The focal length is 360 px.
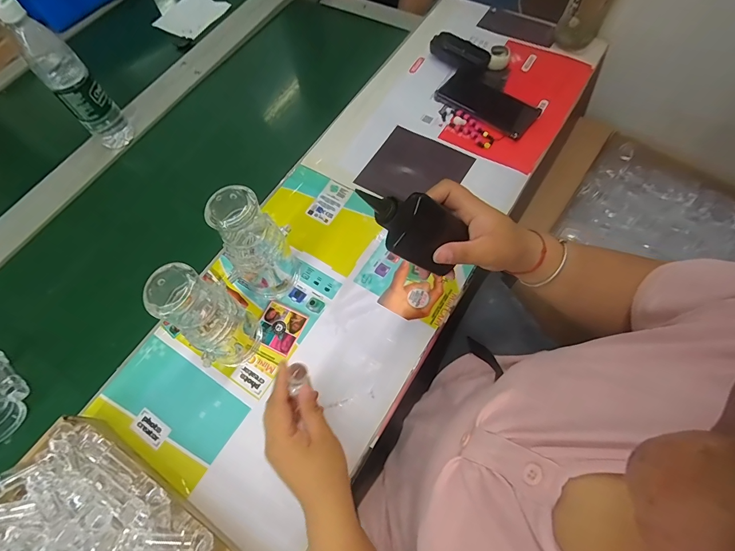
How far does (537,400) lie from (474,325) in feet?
0.901

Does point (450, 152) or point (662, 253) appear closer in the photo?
point (450, 152)

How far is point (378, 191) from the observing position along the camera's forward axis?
1.892 ft

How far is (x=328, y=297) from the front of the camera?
503 mm

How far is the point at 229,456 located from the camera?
1.363 feet

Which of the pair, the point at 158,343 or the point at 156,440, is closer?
the point at 156,440

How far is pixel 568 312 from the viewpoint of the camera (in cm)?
42.8

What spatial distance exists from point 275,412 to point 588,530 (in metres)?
0.252

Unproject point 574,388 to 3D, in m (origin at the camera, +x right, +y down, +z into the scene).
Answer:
(0.160, 0.089, 0.285)

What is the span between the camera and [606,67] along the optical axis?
775mm

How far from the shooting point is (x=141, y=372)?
46.1cm

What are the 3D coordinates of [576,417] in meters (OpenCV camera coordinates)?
(0.150, 0.104, 0.264)

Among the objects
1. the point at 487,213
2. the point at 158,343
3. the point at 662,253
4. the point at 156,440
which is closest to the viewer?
the point at 487,213

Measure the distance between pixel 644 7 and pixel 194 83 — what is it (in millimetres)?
824

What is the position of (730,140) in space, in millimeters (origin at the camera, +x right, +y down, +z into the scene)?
(720, -268, 756)

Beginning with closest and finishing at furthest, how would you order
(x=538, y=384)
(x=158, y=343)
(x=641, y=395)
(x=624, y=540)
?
(x=624, y=540)
(x=641, y=395)
(x=538, y=384)
(x=158, y=343)

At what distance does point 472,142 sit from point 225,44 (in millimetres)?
565

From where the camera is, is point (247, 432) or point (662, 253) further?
point (662, 253)

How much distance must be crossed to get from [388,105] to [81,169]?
0.561 meters

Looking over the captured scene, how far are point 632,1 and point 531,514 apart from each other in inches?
31.97

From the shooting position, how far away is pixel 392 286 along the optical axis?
0.503m

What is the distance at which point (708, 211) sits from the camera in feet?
2.366

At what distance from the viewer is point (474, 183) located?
60.7cm
